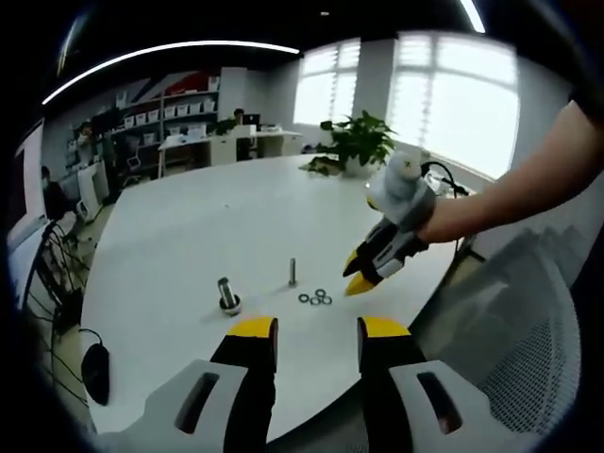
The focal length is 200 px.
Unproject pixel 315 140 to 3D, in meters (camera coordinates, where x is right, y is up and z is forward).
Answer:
(0.006, 1.701, 3.504)

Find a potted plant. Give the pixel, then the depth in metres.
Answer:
[359,147], 0.844 metres

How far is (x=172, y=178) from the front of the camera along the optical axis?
31.68 inches

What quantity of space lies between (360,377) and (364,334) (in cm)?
19.6

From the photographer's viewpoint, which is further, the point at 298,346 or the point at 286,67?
the point at 286,67

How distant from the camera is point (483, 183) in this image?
154.3 centimetres

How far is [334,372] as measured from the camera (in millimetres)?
219

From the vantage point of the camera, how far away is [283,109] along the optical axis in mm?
3987

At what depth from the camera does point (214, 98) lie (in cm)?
364.6

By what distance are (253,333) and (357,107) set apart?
10.176 feet

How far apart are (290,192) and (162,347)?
637 mm

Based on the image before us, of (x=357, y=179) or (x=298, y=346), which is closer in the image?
(x=298, y=346)

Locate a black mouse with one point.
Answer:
(94, 374)

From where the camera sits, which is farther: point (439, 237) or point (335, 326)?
point (335, 326)

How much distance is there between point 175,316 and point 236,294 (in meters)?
0.12

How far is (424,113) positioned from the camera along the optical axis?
1.86 meters

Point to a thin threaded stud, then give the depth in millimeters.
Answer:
(292, 272), 334 millimeters

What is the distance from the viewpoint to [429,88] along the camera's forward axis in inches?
65.38

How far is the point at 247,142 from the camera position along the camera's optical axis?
11.381 feet

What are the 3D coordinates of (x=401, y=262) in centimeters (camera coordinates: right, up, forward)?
(10.6, -4.0, 22.9)
